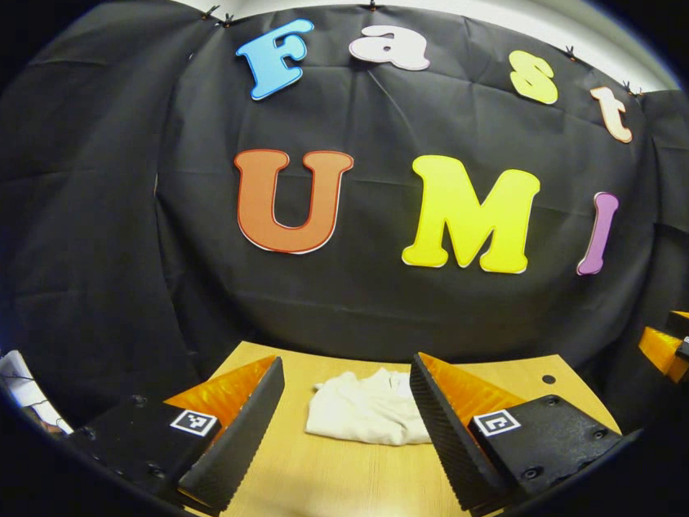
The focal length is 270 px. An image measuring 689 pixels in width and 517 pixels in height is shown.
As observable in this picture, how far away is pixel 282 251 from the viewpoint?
714 mm

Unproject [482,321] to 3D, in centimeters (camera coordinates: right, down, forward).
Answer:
(43.5, 23.1, 72.8)

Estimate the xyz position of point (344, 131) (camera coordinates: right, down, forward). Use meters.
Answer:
(-0.001, -0.389, 0.627)

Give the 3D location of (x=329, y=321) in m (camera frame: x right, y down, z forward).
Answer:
(-0.046, 0.213, 0.757)

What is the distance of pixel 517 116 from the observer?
0.556 meters

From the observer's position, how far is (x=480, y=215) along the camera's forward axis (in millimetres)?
639

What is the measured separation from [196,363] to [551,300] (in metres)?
1.348

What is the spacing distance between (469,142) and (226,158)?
695 mm

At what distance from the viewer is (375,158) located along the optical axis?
0.639 metres

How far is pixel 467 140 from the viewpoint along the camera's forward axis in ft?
1.942

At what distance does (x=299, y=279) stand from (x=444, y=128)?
63.0cm

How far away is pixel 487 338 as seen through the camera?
743 millimetres

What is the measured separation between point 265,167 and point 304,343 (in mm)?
607

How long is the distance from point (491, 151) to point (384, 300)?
581 millimetres

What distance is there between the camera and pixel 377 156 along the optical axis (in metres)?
0.637

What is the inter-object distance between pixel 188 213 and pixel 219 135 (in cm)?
28.8

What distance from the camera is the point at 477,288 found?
701 mm

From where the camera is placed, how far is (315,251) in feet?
2.334
